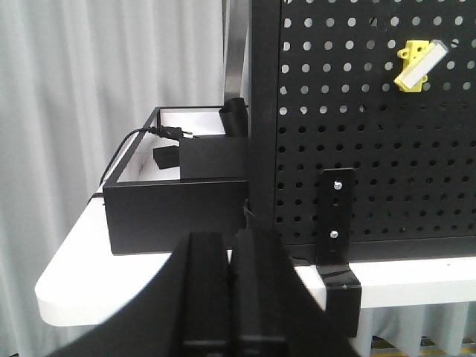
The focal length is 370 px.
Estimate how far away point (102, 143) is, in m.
1.012
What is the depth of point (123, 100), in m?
1.022
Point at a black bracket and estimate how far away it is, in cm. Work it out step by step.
Position in the image: (338, 230)
Opposite edges: (332, 168), (340, 327)
Apparent size = sqrt((340 - 332)^2 + (327 - 168)^2) = 159 px
Physical size ≈ 13.7 cm
Distance = focal length * physical size / apparent size = 370 * 13.7 / 159 = 31.9 cm
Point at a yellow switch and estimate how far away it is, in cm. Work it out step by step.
Position in the image: (419, 60)
Opposite edges: (398, 87), (430, 41)
Apparent size = sqrt((430 - 398)^2 + (87 - 41)^2) = 56 px
Physical size ≈ 4.1 cm
Distance = focal length * physical size / apparent size = 370 * 4.1 / 56 = 27.1 cm
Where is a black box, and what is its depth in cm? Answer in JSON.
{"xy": [179, 201], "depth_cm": 34.2}
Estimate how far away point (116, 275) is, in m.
0.331
